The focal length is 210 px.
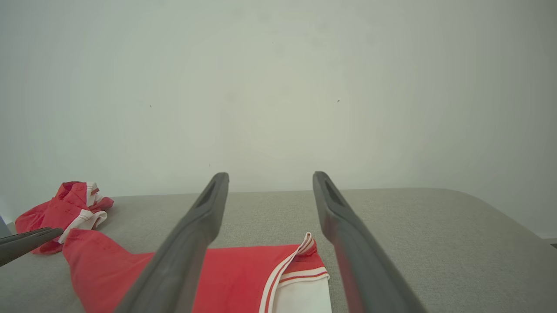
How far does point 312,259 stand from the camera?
0.288 m

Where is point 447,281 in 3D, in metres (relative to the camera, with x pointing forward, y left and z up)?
(0.245, -0.201, -0.129)

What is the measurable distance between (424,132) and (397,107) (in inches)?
3.87

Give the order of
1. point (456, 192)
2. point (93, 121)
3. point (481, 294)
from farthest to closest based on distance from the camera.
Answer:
point (93, 121) → point (456, 192) → point (481, 294)

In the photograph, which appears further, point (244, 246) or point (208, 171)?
point (208, 171)

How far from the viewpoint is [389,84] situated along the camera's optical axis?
545 mm

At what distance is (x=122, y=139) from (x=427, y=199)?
866 millimetres

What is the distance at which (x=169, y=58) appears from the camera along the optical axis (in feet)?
1.958

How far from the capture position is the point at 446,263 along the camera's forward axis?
27.0cm

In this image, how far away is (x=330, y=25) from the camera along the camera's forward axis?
52.7 centimetres

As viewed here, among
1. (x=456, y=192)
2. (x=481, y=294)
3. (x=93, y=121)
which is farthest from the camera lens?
(x=93, y=121)

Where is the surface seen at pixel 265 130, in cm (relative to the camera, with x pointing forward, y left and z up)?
(62.6, 3.9, 12.5)

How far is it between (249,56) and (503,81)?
640mm

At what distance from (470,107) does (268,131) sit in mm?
527

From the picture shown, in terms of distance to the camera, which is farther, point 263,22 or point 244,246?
point 263,22

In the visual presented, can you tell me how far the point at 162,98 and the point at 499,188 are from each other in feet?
3.241

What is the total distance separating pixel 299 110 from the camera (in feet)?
1.961

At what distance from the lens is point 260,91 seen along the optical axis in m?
0.596

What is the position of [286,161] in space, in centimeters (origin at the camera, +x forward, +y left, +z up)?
(64.3, -2.3, 3.6)

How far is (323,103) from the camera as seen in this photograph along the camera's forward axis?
584 millimetres

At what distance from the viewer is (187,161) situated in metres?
0.688

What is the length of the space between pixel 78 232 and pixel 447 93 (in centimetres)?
83.2
